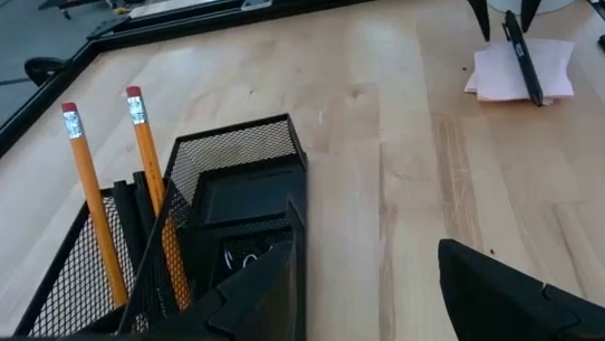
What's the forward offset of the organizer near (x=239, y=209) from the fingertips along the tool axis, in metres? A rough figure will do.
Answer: 0.19 m
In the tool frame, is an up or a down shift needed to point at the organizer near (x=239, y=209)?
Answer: down
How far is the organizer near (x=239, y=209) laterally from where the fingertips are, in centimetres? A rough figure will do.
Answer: left: 9 cm
